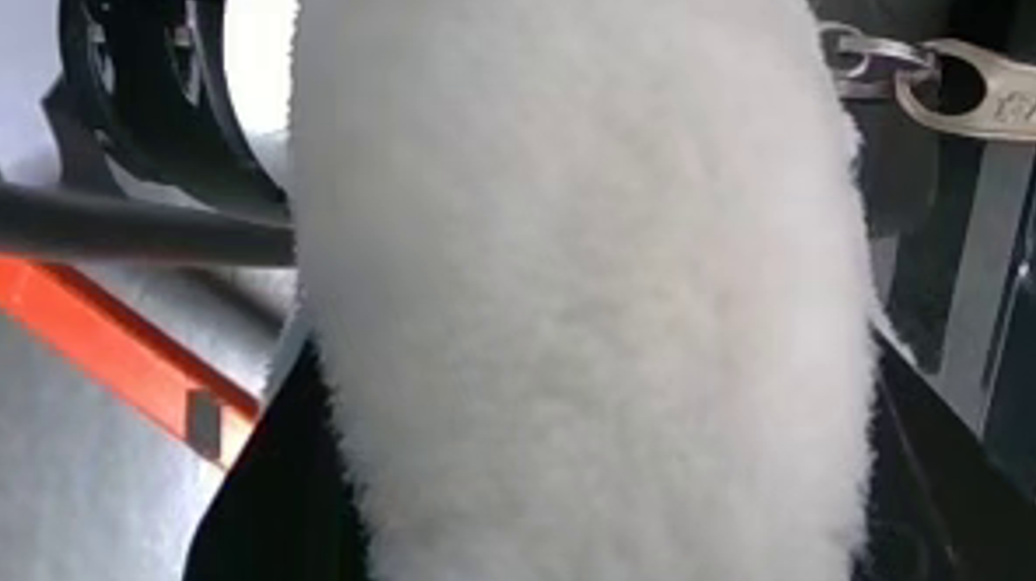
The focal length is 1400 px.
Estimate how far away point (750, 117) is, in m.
0.07
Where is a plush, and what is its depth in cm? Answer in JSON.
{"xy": [593, 292], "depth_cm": 6.2}
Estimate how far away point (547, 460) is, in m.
0.06
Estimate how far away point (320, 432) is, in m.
0.07
